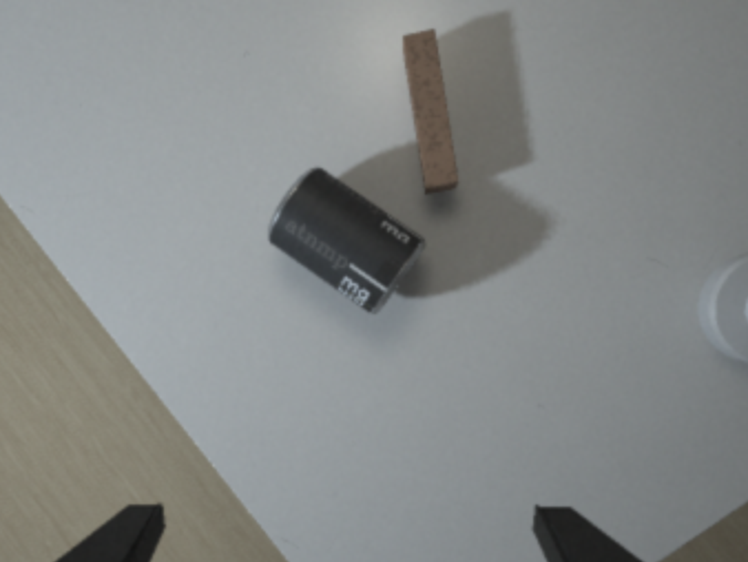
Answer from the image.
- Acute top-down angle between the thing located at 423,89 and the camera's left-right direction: 81°
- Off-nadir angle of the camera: 4°
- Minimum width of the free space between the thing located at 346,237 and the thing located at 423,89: 33 millimeters
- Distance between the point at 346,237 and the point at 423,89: 135 millimeters
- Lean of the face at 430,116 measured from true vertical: 90°
